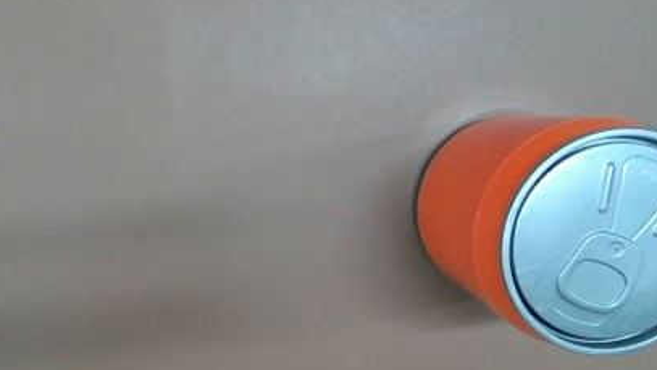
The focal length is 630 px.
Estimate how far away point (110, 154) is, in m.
0.633
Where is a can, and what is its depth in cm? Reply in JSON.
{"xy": [585, 225], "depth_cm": 43.7}
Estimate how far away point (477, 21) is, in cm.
60.8
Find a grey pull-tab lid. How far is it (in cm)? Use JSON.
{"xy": [617, 228], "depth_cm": 43.7}
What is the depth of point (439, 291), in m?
0.659
